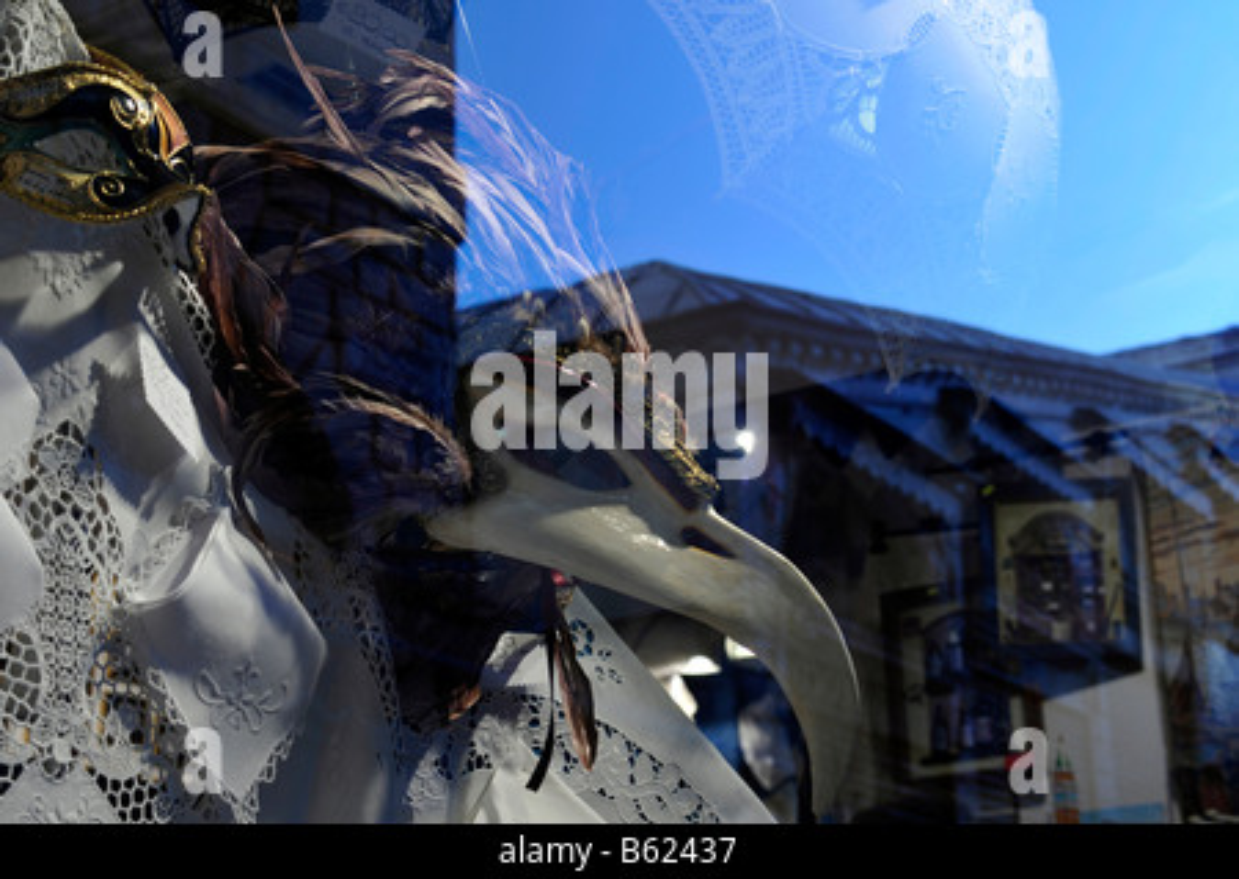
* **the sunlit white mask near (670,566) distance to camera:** 882mm
